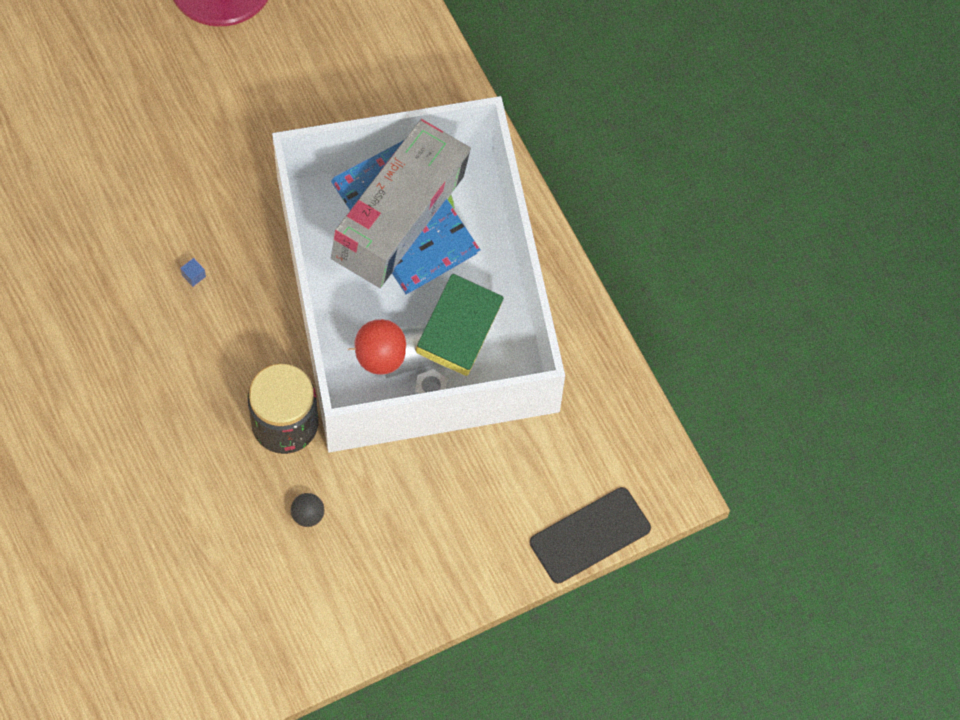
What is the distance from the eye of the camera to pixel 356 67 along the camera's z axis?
336.0 centimetres

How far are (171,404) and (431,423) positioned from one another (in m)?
0.34

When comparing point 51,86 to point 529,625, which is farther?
point 529,625

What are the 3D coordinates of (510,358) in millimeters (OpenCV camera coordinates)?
(39, -2, 3194)

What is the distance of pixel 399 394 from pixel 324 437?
112mm

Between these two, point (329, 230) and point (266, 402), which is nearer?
point (266, 402)

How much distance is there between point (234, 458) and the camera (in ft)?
10.28

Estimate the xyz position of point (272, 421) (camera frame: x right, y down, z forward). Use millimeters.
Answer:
(-255, 76, 3042)

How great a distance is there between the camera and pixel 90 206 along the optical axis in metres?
3.27

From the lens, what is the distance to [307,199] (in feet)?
10.75

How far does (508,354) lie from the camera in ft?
10.48

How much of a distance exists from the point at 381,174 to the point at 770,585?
1.24 metres

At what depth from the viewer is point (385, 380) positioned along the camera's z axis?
317.7 cm

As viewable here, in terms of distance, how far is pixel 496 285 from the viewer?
323.4 cm

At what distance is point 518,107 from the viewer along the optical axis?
4.35 m

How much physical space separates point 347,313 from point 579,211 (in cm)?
113.5
